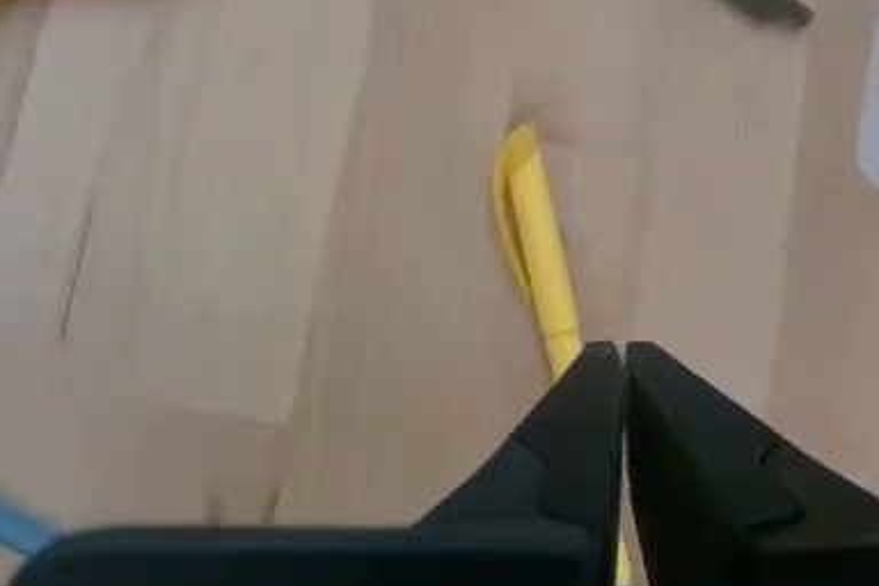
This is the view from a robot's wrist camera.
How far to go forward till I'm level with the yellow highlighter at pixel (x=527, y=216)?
4.4 inches along the approach axis.

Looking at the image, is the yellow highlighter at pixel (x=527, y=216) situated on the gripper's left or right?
From what I can see, left.

